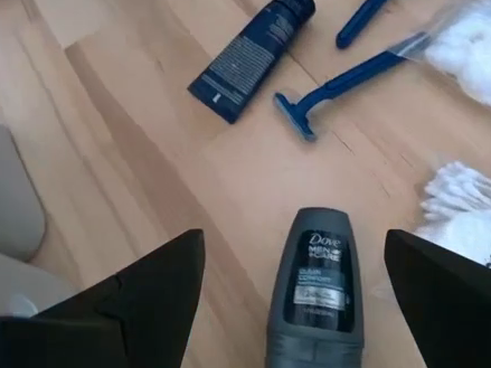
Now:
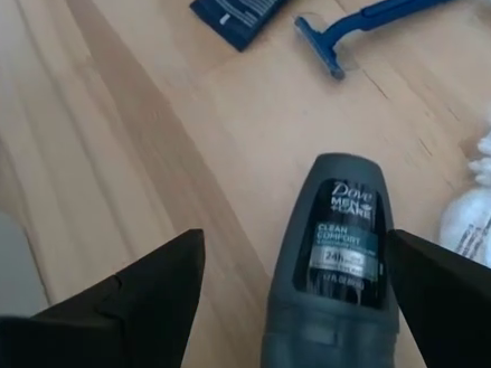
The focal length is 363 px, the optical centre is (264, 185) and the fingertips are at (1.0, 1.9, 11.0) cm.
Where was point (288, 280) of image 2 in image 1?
[279, 314]
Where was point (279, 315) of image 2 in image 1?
[274, 342]
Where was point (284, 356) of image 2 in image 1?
out of view
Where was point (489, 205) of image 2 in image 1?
[433, 238]
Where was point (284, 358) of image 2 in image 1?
out of view
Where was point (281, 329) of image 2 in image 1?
[276, 352]
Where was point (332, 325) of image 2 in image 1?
[312, 347]
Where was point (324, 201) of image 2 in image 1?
[304, 250]
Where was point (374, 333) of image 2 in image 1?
[344, 350]
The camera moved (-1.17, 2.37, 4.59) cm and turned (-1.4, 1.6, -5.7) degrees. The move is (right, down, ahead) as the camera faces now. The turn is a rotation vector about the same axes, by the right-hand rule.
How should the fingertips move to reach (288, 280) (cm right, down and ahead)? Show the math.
In image 1: (279, 314)
Lens distortion: small
Corrected for the turn = (279, 314) rotated by (1.4, -1.6, 5.7) degrees = (256, 304)
Disparity in x = 256 - 288 = -32 px
Pixels from centre = 256 - 264 = -8 px
Depth = (focal length * move right - pixels from centre * move ahead) / disparity = (363 * (-1.17) - (-8) * 4.59) / (-32) = (-424.71 - (-36.72)) / (-32) = -387.99 / (-32) = 12.1 cm
Right of the camera = (x - centre x) * depth / focal length = (288 - 264) * 12.1 / 363 = 0.8 cm
Down from the camera = (y - centre y) * depth / focal length = (280 - 185) * 12.1 / 363 = 3.2 cm
From the fingertips = (right, down, depth) - fingertips = (0.8, 3.2, 12.1) - (1.0, 1.9, 11.0) = (-0.2, 1.3, 1.1) cm
Between the fingers? maybe
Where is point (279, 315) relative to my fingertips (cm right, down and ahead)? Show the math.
In image 1: (274, 342)
Lens distortion: small
Corrected for the turn = (274, 342) rotated by (1.4, -1.6, 5.7) degrees = (249, 331)
Disparity in x = 249 - 279 = -30 px
Pixels from centre = 249 - 264 = -15 px
Depth = (focal length * move right - pixels from centre * move ahead) / disparity = (363 * (-1.17) - (-15) * 4.59) / (-30) = (-424.71 - (-68.85)) / (-30) = -355.86 / (-30) = 11.9 cm
Right of the camera = (x - centre x) * depth / focal length = (279 - 264) * 11.9 / 363 = 0.5 cm
Down from the camera = (y - centre y) * depth / focal length = (315 - 185) * 11.9 / 363 = 4.3 cm
From the fingertips = (right, down, depth) - fingertips = (0.5, 4.3, 11.9) - (1.0, 1.9, 11.0) = (-0.5, 2.4, 0.9) cm
Between the fingers? no
